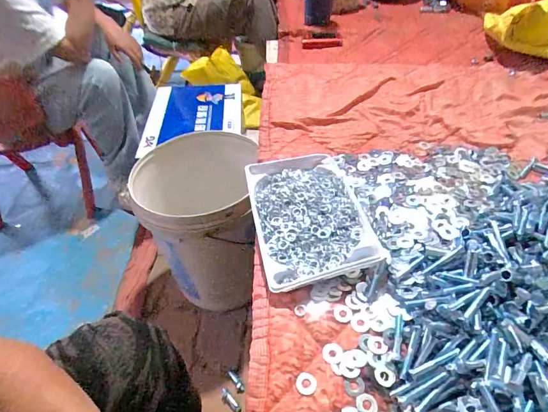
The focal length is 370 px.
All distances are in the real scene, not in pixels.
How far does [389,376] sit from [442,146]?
41.0cm

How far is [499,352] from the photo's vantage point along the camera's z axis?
0.369 meters

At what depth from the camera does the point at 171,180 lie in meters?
1.014

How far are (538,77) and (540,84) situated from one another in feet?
0.089

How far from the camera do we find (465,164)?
1.961ft

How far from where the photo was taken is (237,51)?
1311 millimetres

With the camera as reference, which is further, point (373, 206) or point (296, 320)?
point (373, 206)

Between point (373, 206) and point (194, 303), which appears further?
point (194, 303)

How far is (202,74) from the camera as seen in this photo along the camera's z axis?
126.3 centimetres

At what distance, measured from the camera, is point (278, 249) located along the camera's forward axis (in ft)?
1.660

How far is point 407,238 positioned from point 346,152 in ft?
0.720

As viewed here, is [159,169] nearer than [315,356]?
No

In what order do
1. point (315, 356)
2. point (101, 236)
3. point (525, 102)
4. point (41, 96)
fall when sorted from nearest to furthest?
point (315, 356) → point (525, 102) → point (41, 96) → point (101, 236)

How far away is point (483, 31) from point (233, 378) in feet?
3.325

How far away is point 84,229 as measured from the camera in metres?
1.136

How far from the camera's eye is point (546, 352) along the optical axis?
1.224 ft

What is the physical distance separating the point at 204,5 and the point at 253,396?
0.987 metres

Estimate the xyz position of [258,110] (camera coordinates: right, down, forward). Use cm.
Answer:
(-5.8, -35.5, 139.3)

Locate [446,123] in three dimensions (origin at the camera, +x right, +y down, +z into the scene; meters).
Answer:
(0.318, -0.153, 0.678)

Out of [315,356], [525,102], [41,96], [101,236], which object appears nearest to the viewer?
[315,356]

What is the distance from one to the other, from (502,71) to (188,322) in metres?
0.913

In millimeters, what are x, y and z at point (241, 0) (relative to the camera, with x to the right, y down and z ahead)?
(-80, -513, 932)

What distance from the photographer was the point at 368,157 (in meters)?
0.637
